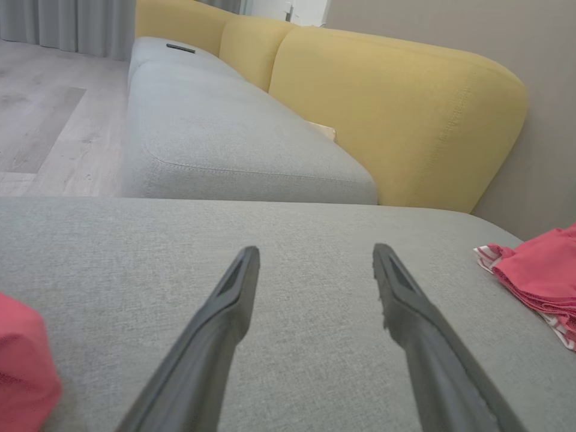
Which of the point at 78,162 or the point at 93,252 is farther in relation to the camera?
the point at 78,162

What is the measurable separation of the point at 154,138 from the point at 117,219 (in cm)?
34.0

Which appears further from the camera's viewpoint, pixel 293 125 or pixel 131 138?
pixel 293 125

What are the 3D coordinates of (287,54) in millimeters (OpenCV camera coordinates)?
(1, -738, 1370)

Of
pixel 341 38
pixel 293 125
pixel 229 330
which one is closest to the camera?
pixel 229 330

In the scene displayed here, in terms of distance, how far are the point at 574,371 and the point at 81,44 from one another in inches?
151.91

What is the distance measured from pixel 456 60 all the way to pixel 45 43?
353.5 centimetres

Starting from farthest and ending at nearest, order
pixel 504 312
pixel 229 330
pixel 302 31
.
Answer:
pixel 302 31 → pixel 504 312 → pixel 229 330

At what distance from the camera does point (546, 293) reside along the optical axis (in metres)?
0.297

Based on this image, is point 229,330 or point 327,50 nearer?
point 229,330

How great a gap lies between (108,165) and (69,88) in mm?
1117

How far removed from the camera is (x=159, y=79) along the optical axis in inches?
38.67

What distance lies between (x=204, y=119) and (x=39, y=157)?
0.781 metres

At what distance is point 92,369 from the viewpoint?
6.20 inches

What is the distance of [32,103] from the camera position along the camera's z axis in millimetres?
1499

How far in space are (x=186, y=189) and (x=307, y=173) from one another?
0.815 ft

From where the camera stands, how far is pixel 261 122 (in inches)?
30.11

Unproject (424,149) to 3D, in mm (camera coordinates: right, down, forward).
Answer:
(329, -162, 685)

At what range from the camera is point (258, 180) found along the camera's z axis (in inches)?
23.13

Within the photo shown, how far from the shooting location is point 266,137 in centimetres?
68.8

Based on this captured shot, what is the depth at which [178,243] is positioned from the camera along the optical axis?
0.269 metres

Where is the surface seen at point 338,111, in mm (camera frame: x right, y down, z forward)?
(170, -350, 990)

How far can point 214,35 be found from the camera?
243.6 cm
